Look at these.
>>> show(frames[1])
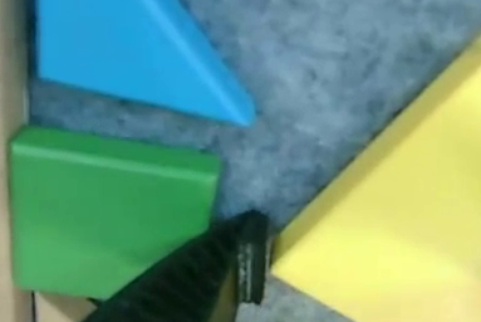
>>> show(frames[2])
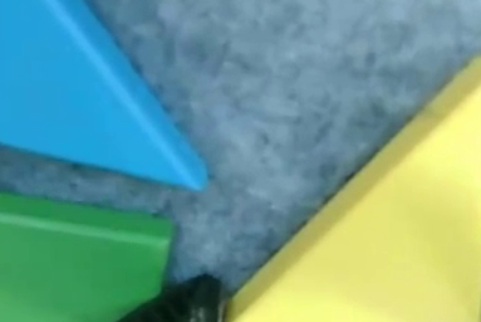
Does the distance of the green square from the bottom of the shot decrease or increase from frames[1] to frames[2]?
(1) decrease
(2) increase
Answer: 1
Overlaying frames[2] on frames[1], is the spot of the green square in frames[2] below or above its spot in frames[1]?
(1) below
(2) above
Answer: 1
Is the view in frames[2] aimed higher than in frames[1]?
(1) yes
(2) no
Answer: 1
